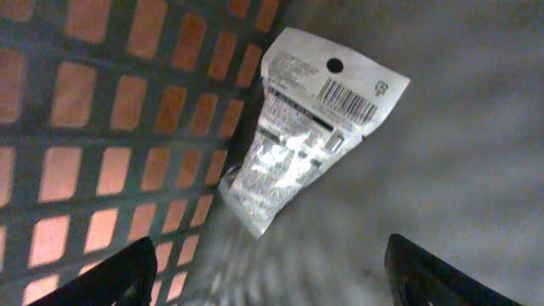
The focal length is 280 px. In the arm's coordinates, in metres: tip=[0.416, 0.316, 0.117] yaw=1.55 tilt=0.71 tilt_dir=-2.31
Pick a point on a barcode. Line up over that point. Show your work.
Barcode: pixel (337, 96)
Spot straight below the gripper: (347, 208)
Gap right in the image ~ 0.001 m
Gap up in the image ~ 0.063 m
Image right, in the arm's axes = (cos(yaw), sin(yaw)) = (cos(1.55), sin(1.55)) = (0.021, 1.000)
Image up, in the arm's axes = (-sin(yaw), cos(yaw)) = (-1.000, 0.021)
Move = gap right * image right + gap up * image up = 0.001 * (0.021, 1.000) + 0.063 * (-1.000, 0.021) = (-0.063, 0.002) m
Target = tip + move = (0.416, 0.316) + (-0.063, 0.002) = (0.353, 0.318) m
Distance to move = sqrt((-0.063)**2 + 0.002**2) = 0.063 m
Lined up already (within 0.02 m)? 0.063 >= 0.02, so no
